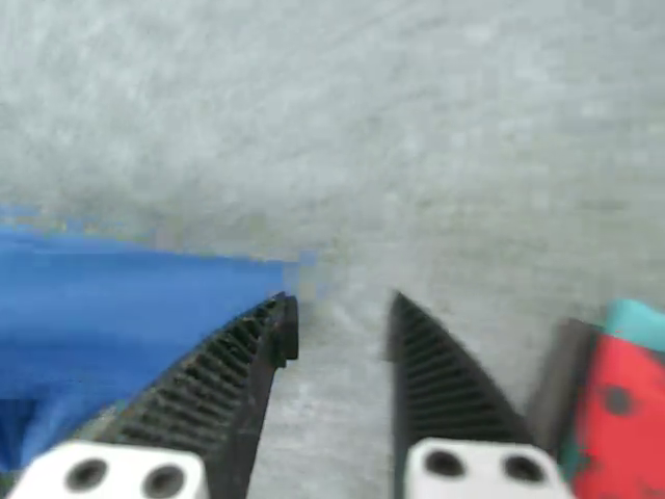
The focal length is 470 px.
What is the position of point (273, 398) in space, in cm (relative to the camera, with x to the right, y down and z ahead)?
(-2.2, 6.4, 19.5)

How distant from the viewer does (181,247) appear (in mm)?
188

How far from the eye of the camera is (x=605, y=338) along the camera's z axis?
17.4 centimetres

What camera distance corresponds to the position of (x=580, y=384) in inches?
7.14

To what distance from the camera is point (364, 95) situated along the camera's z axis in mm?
184

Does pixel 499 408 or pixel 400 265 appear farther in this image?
pixel 400 265

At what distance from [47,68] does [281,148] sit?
0.307 ft

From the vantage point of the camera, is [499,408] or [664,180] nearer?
[499,408]

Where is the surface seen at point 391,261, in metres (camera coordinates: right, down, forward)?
(0.026, 0.007, 0.190)

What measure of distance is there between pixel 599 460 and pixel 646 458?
0.047 feet

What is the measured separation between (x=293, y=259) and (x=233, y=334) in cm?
7.7

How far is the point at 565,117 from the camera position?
0.186 m

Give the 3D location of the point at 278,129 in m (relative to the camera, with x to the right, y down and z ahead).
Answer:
(-0.019, -0.045, 0.185)

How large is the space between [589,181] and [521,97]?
0.143 ft

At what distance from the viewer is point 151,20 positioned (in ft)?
0.590

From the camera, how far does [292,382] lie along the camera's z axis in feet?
0.638

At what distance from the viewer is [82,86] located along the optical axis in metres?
0.182

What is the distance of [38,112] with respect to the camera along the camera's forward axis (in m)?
0.182

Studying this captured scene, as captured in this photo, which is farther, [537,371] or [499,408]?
[537,371]

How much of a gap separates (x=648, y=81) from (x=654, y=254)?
69 millimetres

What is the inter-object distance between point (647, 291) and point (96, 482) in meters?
0.206
